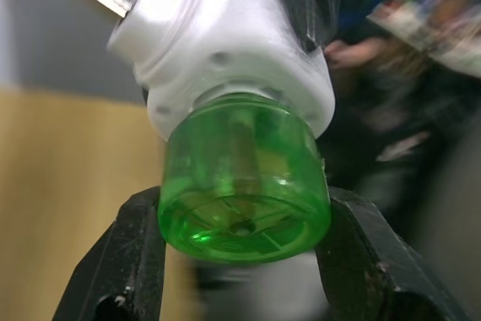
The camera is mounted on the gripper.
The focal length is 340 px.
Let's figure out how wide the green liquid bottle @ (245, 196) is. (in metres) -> 0.037 meters
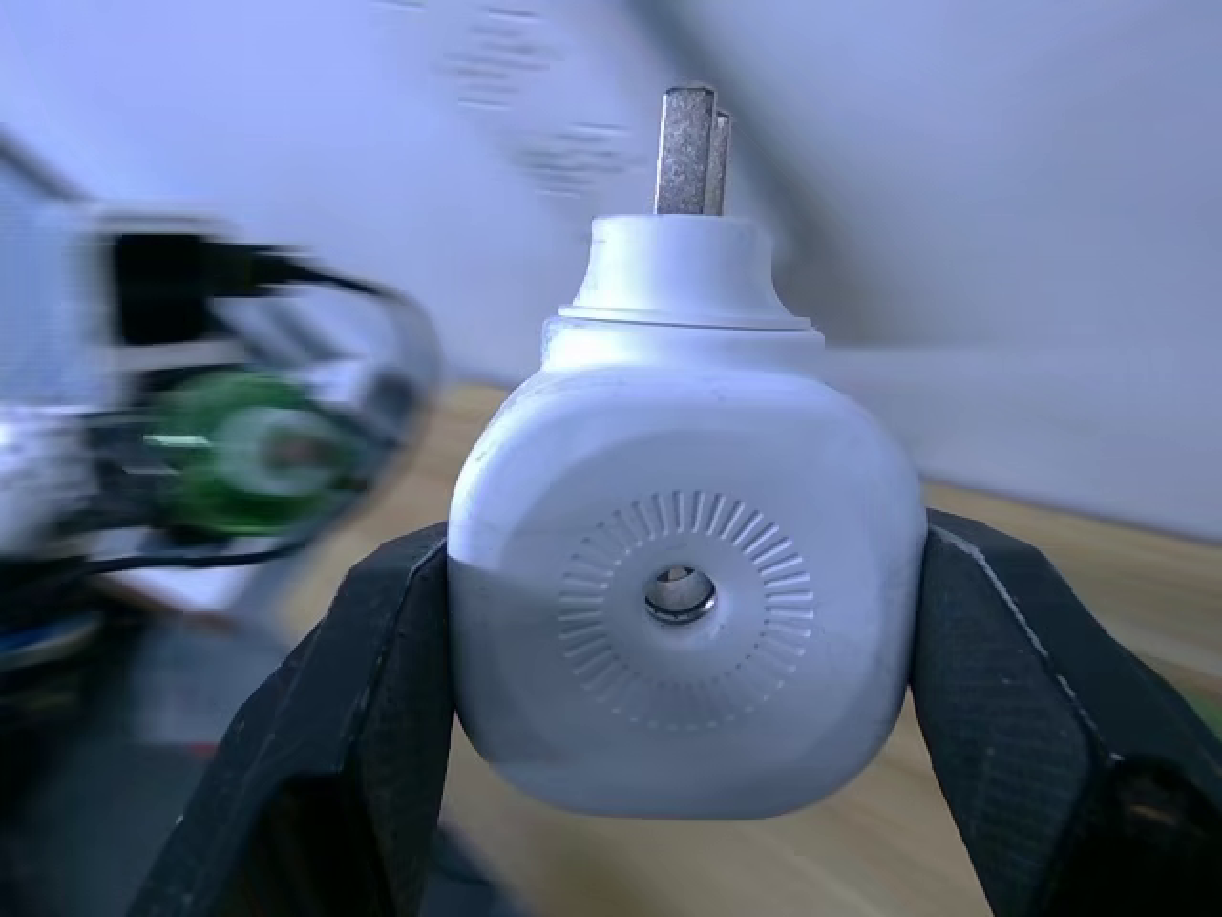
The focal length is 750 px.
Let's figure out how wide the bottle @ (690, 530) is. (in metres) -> 0.050 meters
